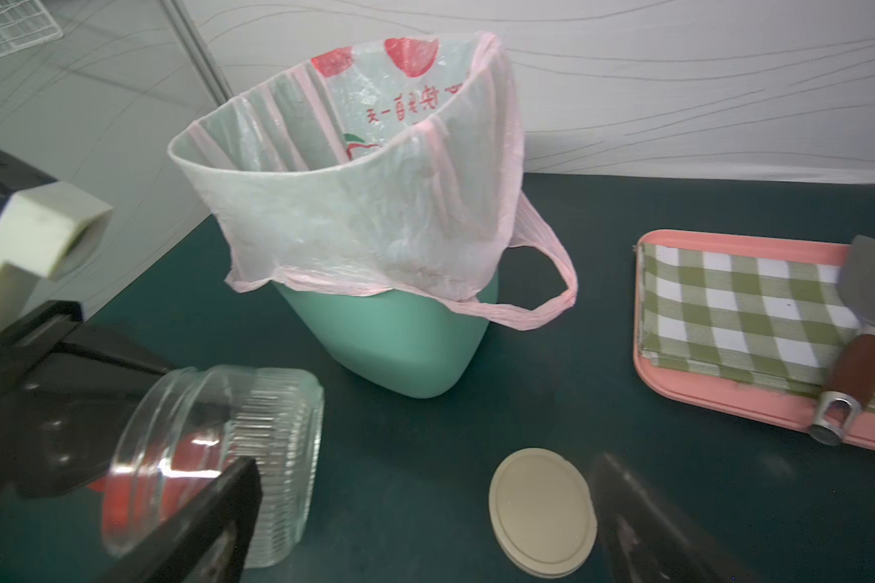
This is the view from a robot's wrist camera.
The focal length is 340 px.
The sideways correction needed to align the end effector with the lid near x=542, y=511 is 9.3 cm to the right.
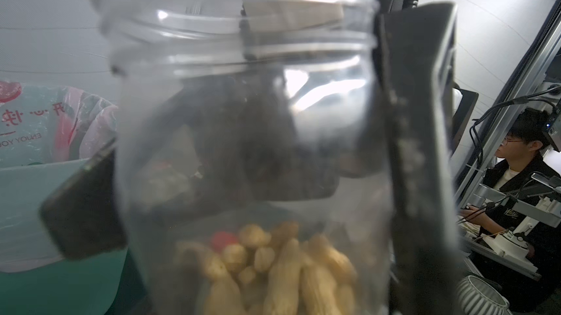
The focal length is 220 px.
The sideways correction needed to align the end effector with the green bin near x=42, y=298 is 23.4 cm to the left.
